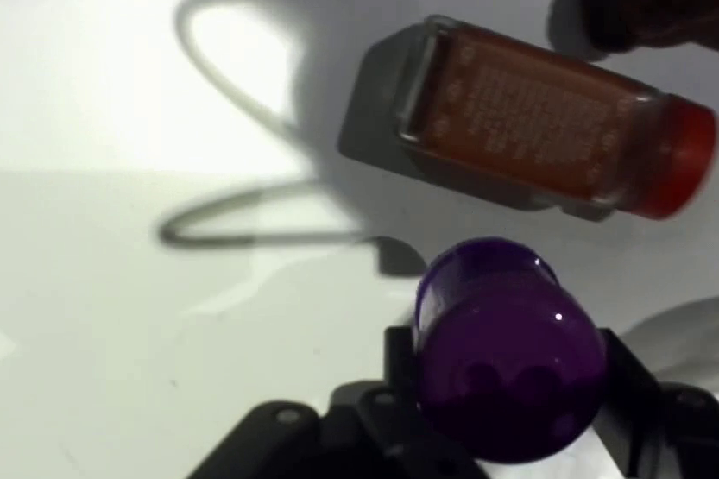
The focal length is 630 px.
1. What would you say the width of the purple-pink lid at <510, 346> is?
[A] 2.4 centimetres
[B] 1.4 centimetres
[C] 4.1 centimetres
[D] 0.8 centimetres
C
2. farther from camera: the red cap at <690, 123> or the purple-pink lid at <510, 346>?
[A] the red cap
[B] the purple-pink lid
A
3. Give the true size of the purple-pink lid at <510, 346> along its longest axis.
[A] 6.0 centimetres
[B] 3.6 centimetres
A
